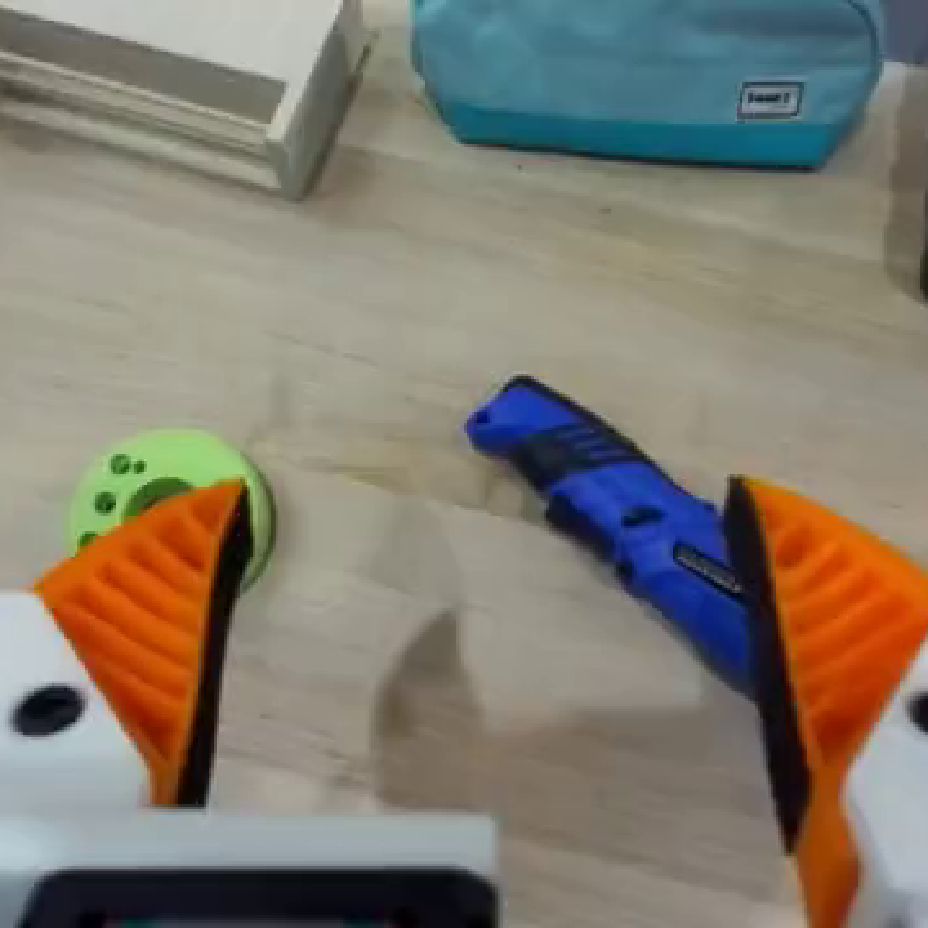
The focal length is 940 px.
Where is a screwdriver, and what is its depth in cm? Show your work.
Pixel: (617, 503)
Opposite edges: (604, 561), (673, 485)
Apparent span = sqrt((673 - 604)^2 + (561 - 485)^2) = 103 px
Physical span: about 4.6 cm
Distance = focal length * physical span / apparent span = 940 * 4.6 / 103 = 42.0 cm
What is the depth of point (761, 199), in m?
0.509
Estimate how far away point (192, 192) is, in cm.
50.6
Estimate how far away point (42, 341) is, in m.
0.478
